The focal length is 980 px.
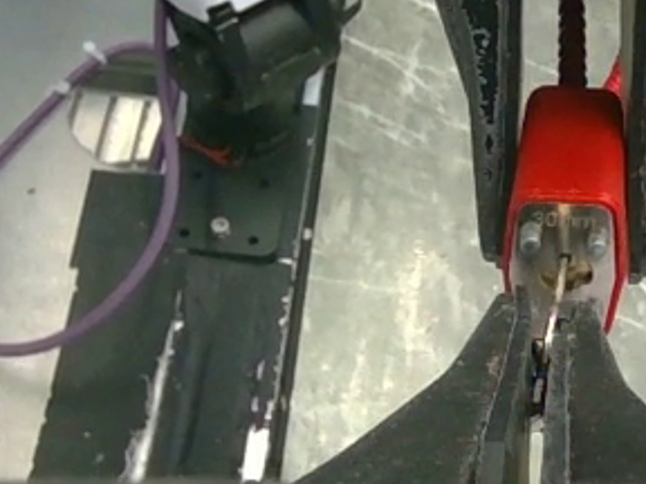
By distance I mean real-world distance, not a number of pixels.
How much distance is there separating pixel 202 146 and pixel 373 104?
0.119m

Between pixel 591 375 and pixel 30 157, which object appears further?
pixel 30 157

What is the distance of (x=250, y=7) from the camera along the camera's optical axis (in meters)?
0.524

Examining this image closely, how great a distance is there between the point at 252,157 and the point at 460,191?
13.6 cm

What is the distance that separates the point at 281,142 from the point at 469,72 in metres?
0.495

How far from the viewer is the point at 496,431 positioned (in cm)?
9.2

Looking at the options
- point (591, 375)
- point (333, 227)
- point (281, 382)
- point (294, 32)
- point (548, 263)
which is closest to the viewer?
point (591, 375)

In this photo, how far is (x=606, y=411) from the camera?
93 millimetres

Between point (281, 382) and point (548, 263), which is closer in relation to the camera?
point (548, 263)

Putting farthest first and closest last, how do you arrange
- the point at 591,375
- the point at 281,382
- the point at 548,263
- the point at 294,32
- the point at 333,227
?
the point at 333,227 > the point at 281,382 > the point at 294,32 > the point at 548,263 > the point at 591,375

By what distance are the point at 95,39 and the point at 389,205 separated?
0.220 m

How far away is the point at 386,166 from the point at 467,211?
0.203 feet

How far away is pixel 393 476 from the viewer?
82mm

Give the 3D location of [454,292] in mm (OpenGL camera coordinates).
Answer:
(84, -32, -626)

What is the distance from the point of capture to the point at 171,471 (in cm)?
57.6

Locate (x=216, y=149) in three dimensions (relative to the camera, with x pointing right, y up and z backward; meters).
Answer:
(-0.062, 0.058, -0.641)

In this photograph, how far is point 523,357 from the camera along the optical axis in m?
0.114

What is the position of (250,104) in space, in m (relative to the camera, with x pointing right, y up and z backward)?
(-0.037, 0.076, -0.557)

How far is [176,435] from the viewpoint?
0.584m

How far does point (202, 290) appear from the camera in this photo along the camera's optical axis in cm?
62.0

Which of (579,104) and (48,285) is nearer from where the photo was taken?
(579,104)

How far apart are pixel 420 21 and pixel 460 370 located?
0.632 m

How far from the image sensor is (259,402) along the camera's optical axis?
0.595 metres
